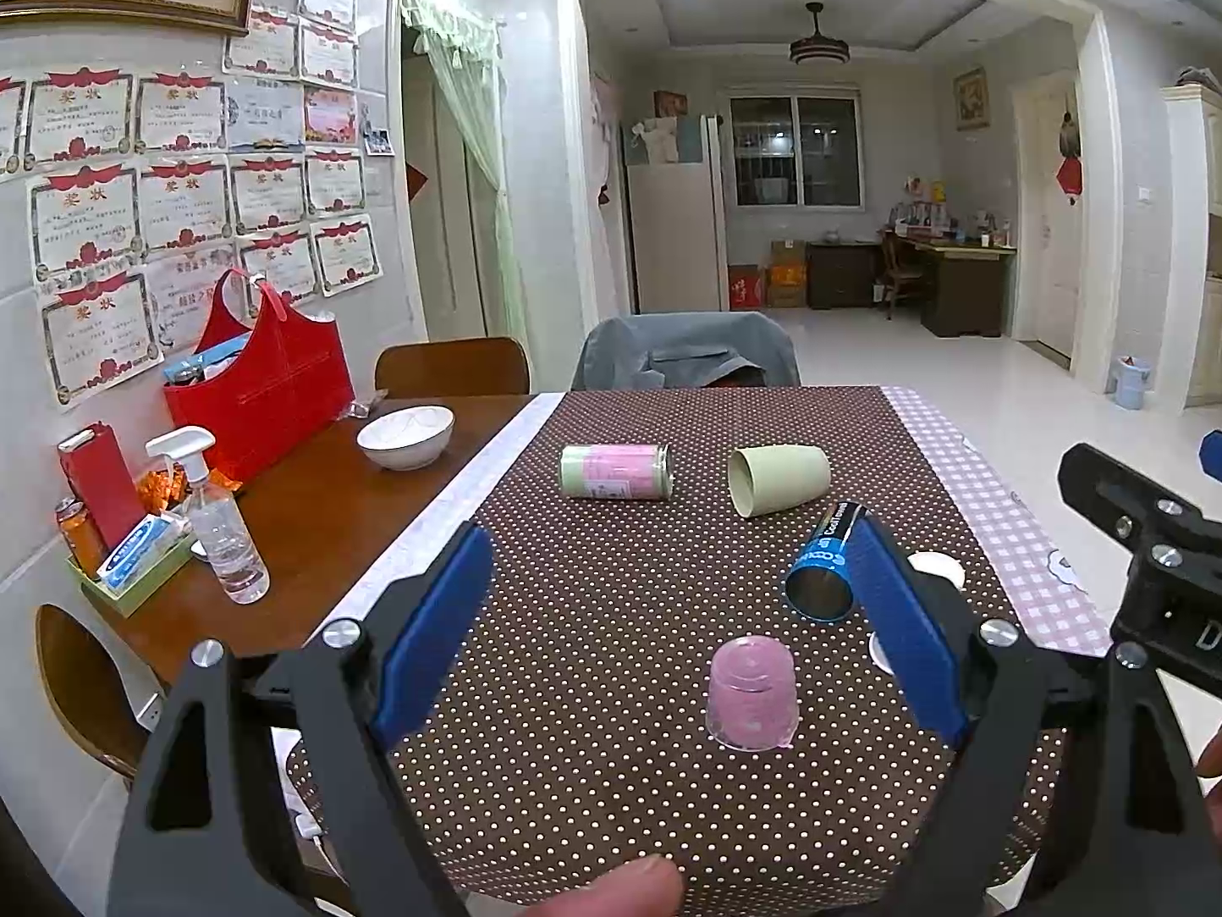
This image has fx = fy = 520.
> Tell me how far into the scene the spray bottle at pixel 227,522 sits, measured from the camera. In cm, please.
roughly 41 centimetres
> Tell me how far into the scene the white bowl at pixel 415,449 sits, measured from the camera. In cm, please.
roughly 71 centimetres
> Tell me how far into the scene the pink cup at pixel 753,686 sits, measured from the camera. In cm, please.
roughly 29 centimetres
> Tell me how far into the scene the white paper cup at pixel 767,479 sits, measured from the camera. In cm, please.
roughly 55 centimetres
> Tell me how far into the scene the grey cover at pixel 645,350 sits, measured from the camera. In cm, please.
roughly 121 centimetres
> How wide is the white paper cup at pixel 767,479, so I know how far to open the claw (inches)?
roughly 3 inches
